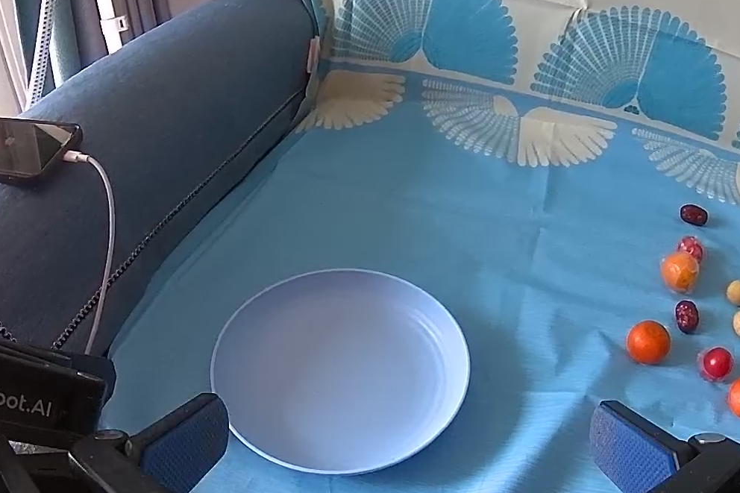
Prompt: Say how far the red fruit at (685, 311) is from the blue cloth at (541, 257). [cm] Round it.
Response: 15 centimetres

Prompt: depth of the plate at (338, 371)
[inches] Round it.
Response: 17 inches

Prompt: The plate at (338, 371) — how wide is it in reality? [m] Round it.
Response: 0.20 metres

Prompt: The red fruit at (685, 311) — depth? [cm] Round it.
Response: 47 centimetres

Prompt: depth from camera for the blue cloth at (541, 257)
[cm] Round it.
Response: 54 centimetres

